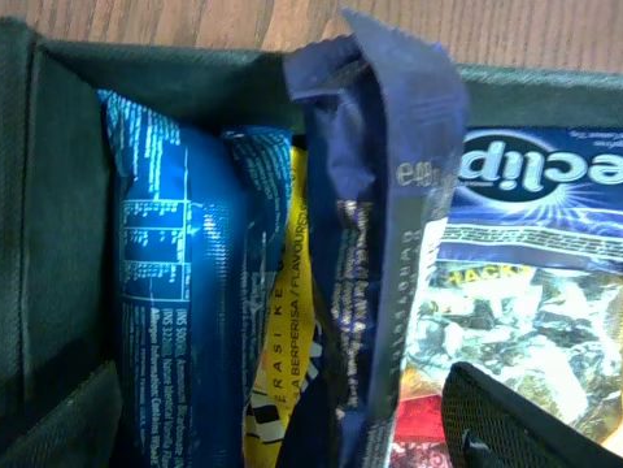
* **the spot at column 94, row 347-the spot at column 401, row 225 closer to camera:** The spot at column 401, row 225.
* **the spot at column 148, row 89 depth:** 0.10 m.
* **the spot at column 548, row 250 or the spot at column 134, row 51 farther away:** The spot at column 548, row 250.
